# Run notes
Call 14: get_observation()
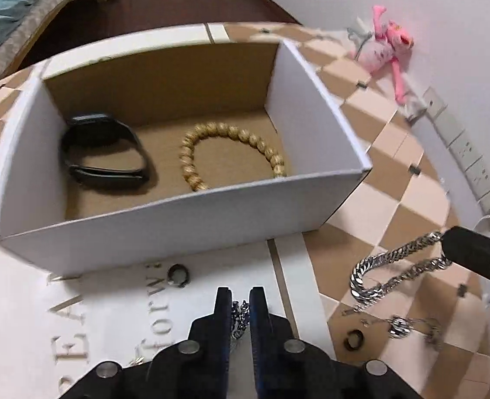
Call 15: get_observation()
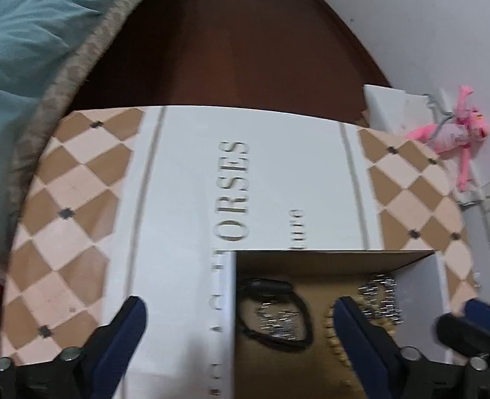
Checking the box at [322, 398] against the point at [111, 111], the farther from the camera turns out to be the point at [111, 111].
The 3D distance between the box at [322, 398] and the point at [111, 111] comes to 39.0 cm.
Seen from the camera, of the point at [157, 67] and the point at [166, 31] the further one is the point at [166, 31].
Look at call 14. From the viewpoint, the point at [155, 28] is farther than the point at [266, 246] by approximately 99.6 cm.
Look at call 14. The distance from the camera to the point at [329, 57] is 29.5 cm.
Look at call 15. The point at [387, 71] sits 106.8 cm from the camera.
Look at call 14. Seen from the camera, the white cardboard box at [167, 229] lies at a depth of 11.4 cm.
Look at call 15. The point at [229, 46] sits 115.5 cm from the camera.
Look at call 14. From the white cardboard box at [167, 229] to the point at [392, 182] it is 18.8 cm.
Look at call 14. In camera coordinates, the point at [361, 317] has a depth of 14.7 cm.
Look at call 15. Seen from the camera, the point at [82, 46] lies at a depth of 38.1 cm.
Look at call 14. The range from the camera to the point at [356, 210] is 18.5 cm.
